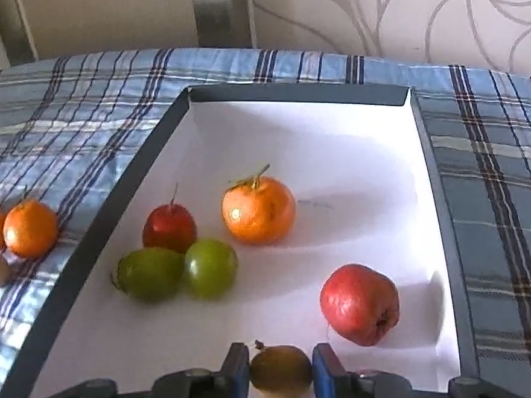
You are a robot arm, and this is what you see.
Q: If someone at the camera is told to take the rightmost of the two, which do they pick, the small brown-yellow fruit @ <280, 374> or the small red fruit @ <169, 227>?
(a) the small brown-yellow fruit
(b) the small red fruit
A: (a)
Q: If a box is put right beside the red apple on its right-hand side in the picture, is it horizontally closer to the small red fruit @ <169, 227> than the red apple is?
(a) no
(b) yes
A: (a)
